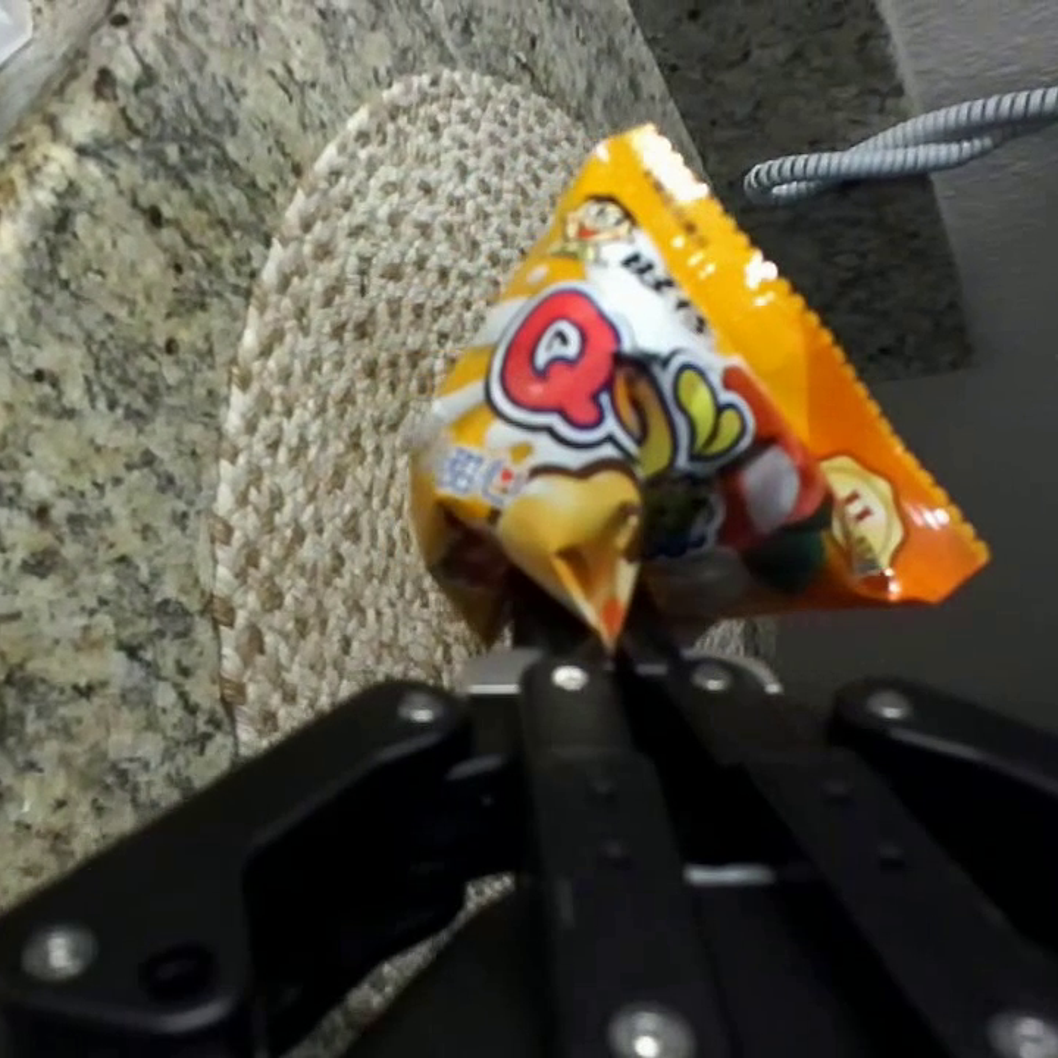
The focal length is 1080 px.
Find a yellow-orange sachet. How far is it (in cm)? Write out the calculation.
Position in the image: (622, 398)
Edge pixels: (462, 616), (825, 329)
Span in the image = sqrt((825 - 462)^2 + (616 - 329)^2) = 463 px
Actual span ≈ 6.5 cm
Distance from the camera = focal length * actual span / span in the image = 1080 * 6.5 / 463 = 15.2 cm
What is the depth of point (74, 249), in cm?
25.4
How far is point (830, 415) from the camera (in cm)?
14.6
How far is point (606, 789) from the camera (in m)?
0.099
